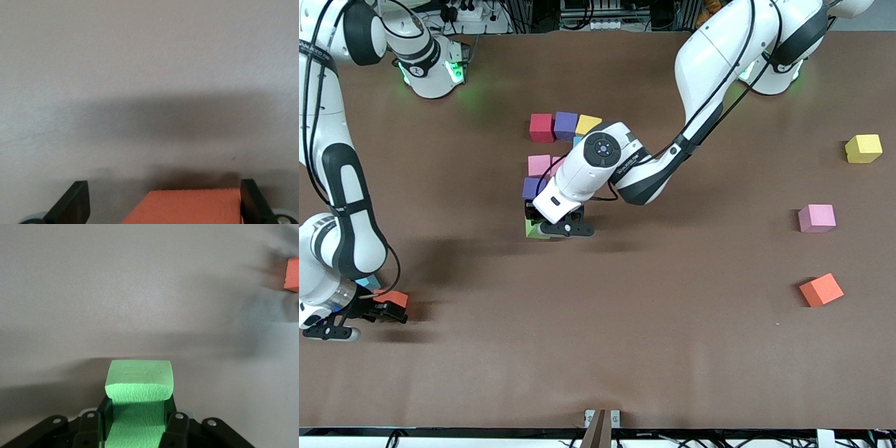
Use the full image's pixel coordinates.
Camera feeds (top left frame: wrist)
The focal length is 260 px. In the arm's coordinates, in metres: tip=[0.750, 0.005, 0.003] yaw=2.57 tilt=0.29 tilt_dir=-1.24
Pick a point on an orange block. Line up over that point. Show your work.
Orange block: at (181, 217)
Where the gripper would land: (167, 181)
Error right in the picture ≈ 0.017 m
Error up in the picture ≈ -0.007 m
Picture right, in the arm's axes = (cos(yaw), sin(yaw)) = (cos(2.57), sin(2.57)) = (-0.841, 0.541)
Picture up, in the arm's axes = (-sin(yaw), cos(yaw)) = (-0.541, -0.841)
Move = error right × picture right + error up × picture up = 0.017 × (-0.841, 0.541) + (-0.007) × (-0.541, -0.841) = (-0.011, 0.015) m
Goal = tip + move = (0.750, 0.005) + (-0.011, 0.015) = (0.739, 0.020) m
Length of the move = √((-0.011)² + 0.015²) = 0.019 m
Lined up to begin with (within 0.02 m)? 0.019 < 0.02, so yes
